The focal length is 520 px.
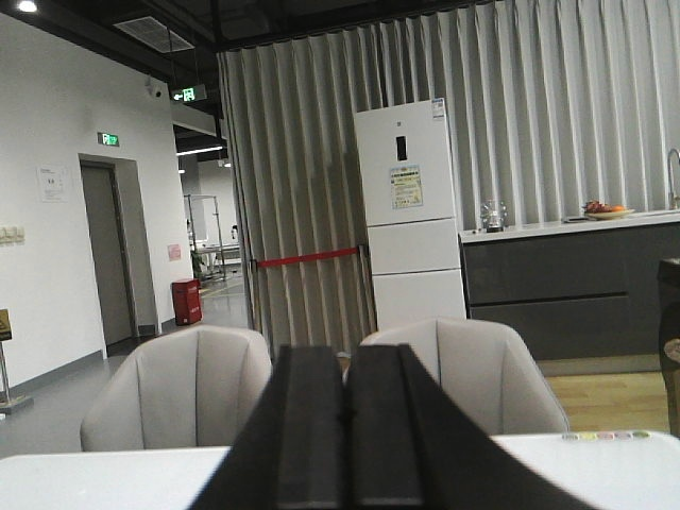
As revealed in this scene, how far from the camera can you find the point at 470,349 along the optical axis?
1.092m

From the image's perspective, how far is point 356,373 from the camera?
105 millimetres

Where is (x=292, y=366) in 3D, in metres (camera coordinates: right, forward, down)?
(-0.009, 0.104, 0.025)

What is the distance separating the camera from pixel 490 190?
371.8cm

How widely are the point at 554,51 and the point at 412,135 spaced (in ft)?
3.950

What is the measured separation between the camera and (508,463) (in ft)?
0.251

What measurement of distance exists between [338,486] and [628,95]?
155.49 inches

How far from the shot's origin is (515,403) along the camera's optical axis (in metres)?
1.006

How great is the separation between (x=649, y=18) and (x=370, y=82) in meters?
1.829

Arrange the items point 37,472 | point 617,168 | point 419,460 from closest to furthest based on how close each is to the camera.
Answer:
point 419,460 < point 37,472 < point 617,168

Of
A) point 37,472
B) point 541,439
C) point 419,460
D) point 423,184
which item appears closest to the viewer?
point 419,460

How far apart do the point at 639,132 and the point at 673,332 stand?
202.5 centimetres

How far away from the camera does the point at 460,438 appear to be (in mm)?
82

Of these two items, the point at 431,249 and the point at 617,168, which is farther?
the point at 617,168

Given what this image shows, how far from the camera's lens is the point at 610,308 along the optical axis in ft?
10.247

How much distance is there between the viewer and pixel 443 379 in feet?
3.628

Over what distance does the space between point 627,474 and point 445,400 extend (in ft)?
2.731

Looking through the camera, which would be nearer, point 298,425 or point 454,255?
point 298,425

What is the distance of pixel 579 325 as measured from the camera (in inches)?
124.87

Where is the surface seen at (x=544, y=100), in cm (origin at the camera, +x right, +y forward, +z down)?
(140.5, 356.1, -96.1)

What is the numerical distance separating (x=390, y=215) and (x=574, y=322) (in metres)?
1.279

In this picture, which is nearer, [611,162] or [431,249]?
[431,249]

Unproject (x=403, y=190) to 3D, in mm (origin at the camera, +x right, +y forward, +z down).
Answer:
(412, 3235, -322)
